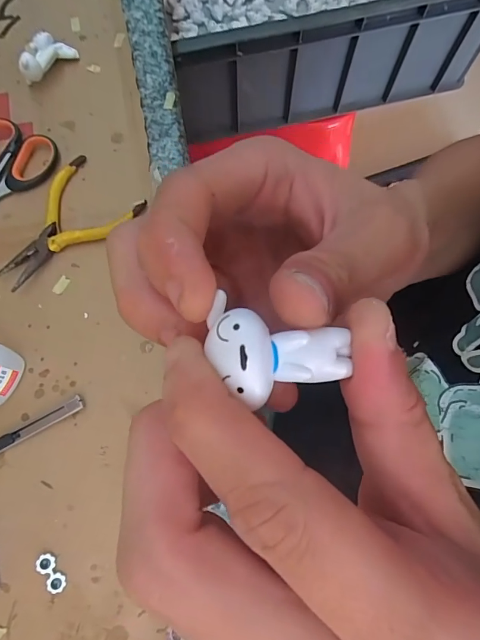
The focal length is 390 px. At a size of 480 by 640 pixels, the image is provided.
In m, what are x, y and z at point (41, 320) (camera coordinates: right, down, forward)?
(-0.157, 0.001, 0.310)

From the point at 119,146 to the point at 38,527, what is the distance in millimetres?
311

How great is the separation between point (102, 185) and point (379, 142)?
4.535ft

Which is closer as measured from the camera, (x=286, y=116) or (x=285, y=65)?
(x=285, y=65)

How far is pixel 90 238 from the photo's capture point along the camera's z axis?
0.32 meters

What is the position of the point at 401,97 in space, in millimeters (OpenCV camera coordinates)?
(255, -352, 637)

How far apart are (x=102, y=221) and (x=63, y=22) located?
219 mm

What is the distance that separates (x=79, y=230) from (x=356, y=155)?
1399mm

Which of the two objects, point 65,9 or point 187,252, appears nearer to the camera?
point 187,252

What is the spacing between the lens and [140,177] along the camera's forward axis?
1.115 ft

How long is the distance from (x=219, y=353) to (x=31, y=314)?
0.901ft

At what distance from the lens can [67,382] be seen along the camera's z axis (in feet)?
0.97

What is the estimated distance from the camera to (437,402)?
10.24 inches

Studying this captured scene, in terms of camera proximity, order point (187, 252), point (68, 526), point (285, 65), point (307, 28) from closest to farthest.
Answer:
point (187, 252), point (68, 526), point (307, 28), point (285, 65)

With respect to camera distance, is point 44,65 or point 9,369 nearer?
point 9,369

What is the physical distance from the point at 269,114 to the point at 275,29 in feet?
0.47

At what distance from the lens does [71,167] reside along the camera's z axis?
0.34 metres

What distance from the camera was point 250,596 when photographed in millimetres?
73

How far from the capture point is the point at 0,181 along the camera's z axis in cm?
33.2

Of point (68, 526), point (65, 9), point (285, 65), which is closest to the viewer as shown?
point (68, 526)

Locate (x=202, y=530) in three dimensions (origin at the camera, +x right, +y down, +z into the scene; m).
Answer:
(-0.008, 0.043, 0.079)

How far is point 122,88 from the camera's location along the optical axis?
0.36 meters

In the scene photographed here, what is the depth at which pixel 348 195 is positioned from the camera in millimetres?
141
